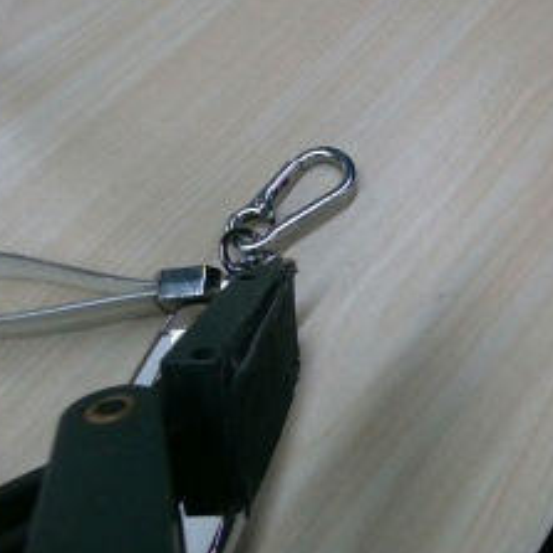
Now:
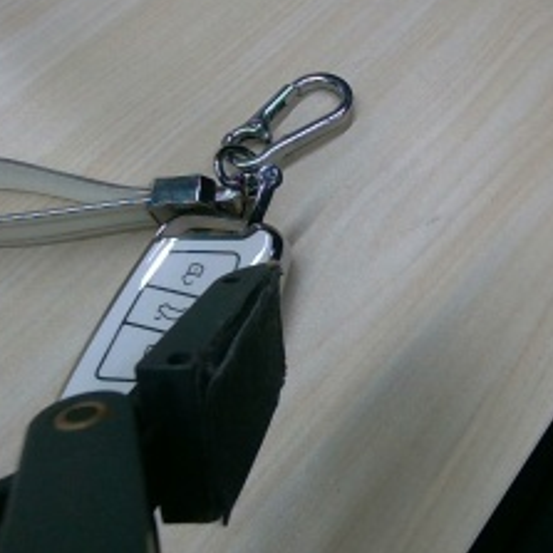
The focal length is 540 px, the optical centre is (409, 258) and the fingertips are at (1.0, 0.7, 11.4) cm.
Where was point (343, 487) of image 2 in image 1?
out of view
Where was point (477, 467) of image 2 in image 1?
out of view
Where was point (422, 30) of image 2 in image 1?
[423, 97]
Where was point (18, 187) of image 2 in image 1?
[25, 275]
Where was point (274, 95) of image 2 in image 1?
[276, 172]
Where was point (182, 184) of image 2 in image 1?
[187, 276]
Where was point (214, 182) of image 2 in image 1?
[219, 270]
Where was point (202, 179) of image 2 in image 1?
[206, 269]
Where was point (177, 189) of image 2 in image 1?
[182, 281]
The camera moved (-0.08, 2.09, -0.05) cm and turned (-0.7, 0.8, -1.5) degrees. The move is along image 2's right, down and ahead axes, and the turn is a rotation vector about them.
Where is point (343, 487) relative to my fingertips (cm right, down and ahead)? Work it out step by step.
Match in image 1: out of view, so can't triangulate
Estimated depth ≈ 13.1 cm
Right of the camera = (x - centre x) * depth / focal length = (343 - 409) * 13.1 / 540 = -1.6 cm
Down from the camera = (y - centre y) * depth / focal length = (487 - 258) * 13.1 / 540 = 5.6 cm
From the fingertips = (right, down, depth) - fingertips = (-1.6, 5.6, 13.1) - (1.0, 0.7, 11.4) = (-2.6, 4.9, 1.7) cm
Between the fingers? no
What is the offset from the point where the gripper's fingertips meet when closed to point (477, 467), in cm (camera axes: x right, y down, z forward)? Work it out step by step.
Match in image 1: out of view, so can't triangulate
Estimated depth ≈ 13.4 cm
Right of the camera = (x - centre x) * depth / focal length = (477 - 409) * 13.4 / 540 = 1.7 cm
Down from the camera = (y - centre y) * depth / focal length = (467 - 258) * 13.4 / 540 = 5.2 cm
From the fingertips = (right, down, depth) - fingertips = (1.7, 5.2, 13.4) - (1.0, 0.7, 11.4) = (0.7, 4.5, 2.0) cm
Between the fingers? no
